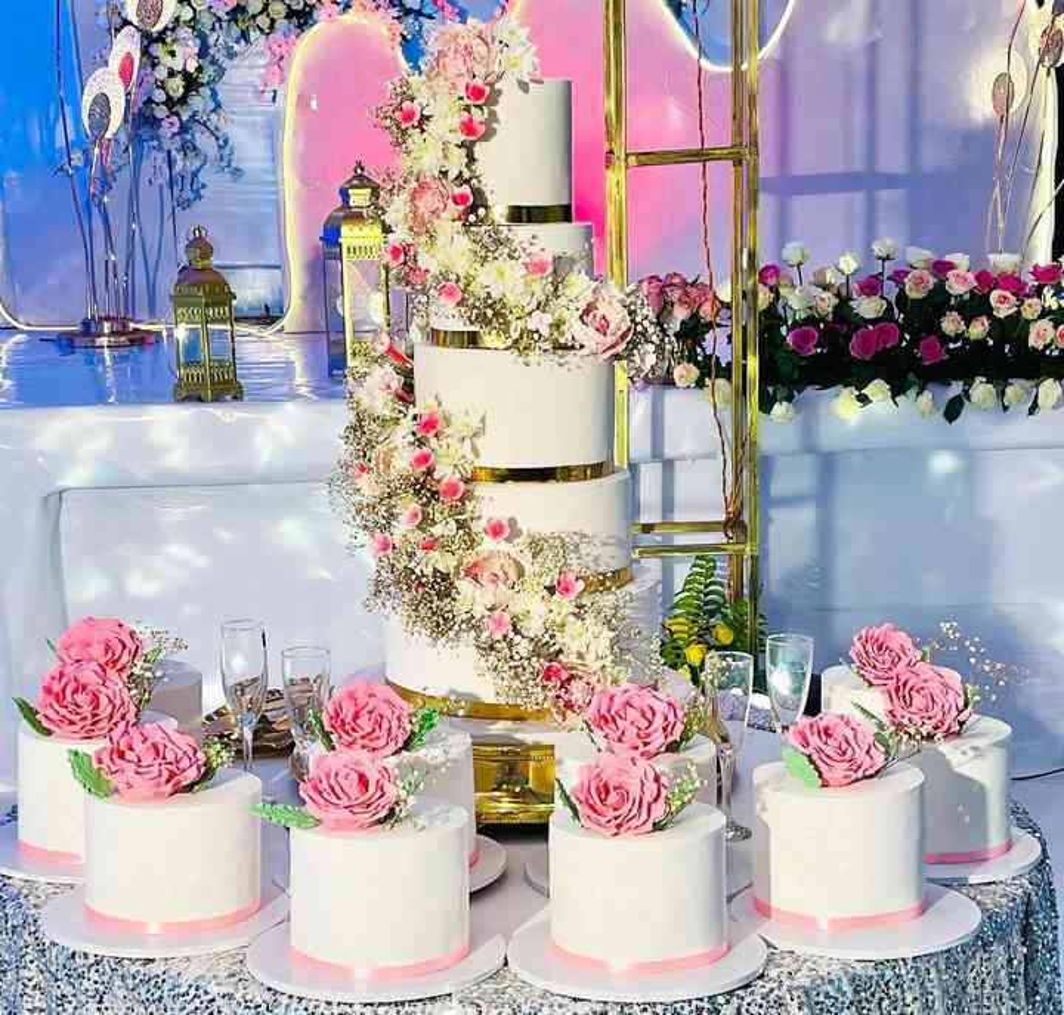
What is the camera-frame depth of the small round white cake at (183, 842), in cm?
214.6
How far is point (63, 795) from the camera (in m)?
2.398
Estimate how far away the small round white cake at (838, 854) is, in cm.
214.1
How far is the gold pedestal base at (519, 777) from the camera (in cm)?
251.4
